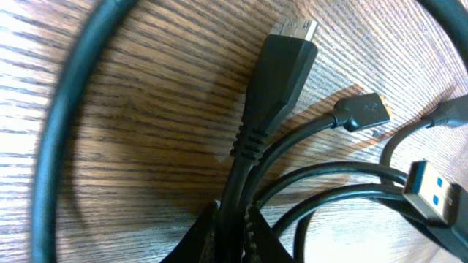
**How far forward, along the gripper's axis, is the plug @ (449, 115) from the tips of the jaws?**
About 92 mm.

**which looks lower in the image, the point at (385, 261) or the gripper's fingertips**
The point at (385, 261).

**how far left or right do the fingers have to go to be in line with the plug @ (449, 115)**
161 mm right.

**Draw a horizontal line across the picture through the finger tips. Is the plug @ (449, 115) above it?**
Yes.

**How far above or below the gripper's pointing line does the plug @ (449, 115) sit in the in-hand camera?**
6 mm up.

